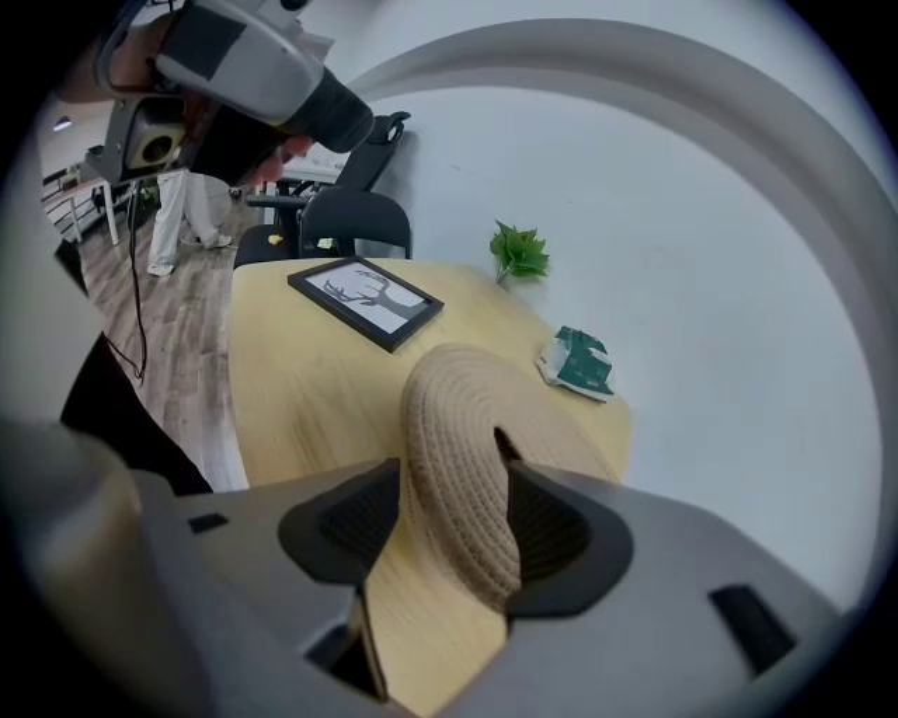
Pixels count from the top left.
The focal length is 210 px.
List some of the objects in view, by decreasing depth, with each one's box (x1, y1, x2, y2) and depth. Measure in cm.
- black chair: [300, 188, 411, 258]; 65.0 cm
- green plant: [490, 220, 550, 283]; 50.7 cm
- green and white packet: [536, 327, 613, 401]; 32.3 cm
- black framed picture: [288, 257, 443, 352]; 30.3 cm

